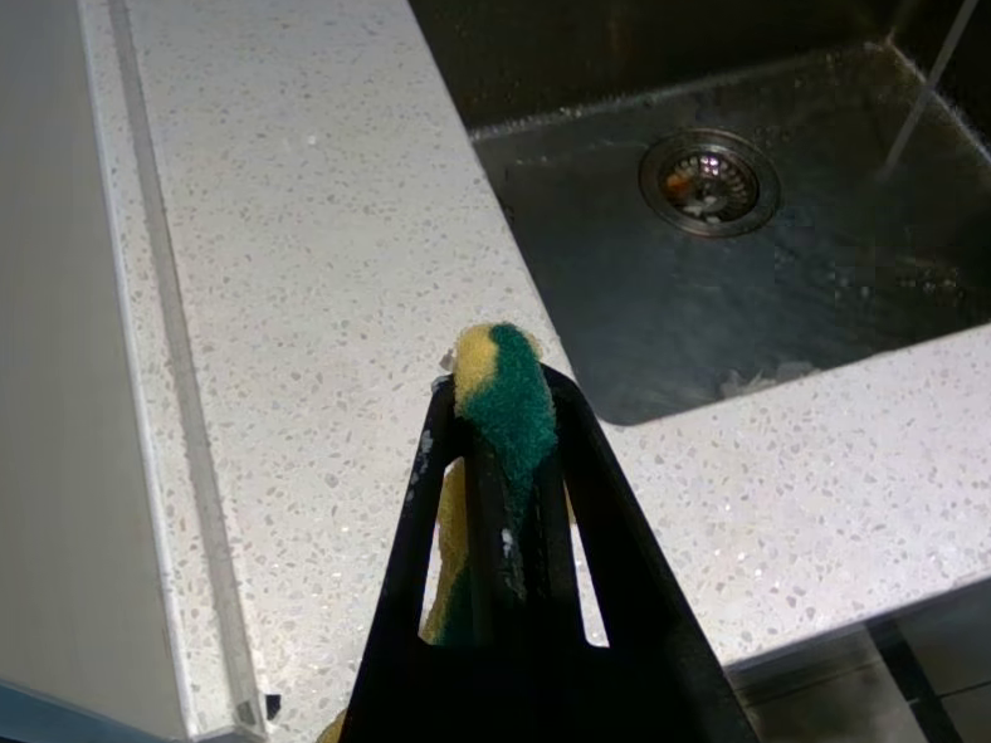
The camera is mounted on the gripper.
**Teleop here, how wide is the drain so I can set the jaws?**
11.9 cm

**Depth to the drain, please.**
69.8 cm

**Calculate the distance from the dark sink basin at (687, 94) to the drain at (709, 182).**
9.7 cm

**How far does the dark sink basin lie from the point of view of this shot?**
73.2 cm

